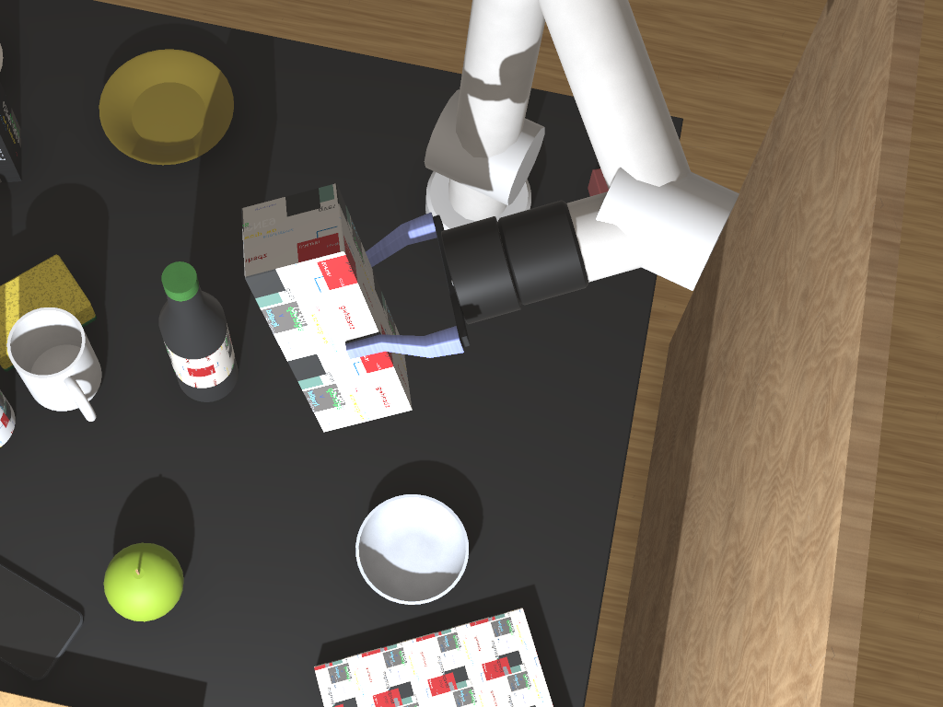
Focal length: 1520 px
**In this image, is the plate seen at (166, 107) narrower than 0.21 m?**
yes

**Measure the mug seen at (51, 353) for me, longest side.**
roughly 0.11 m

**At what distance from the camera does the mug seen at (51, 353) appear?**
roughly 1.52 m

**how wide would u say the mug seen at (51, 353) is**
roughly 0.07 m

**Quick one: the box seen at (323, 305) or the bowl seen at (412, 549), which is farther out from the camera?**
the bowl

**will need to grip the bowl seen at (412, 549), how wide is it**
roughly 0.11 m

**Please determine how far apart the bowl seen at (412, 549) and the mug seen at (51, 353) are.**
roughly 0.41 m

